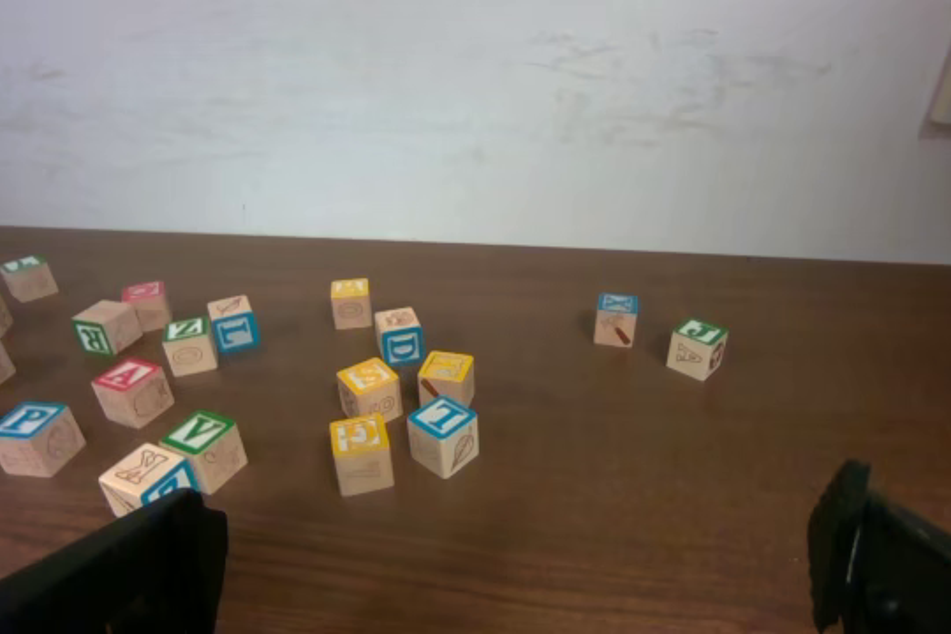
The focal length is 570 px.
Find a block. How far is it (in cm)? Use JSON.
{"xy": [37, 441], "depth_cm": 32.4}
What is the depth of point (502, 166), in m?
0.59
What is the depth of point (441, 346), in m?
0.46
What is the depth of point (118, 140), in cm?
61.9
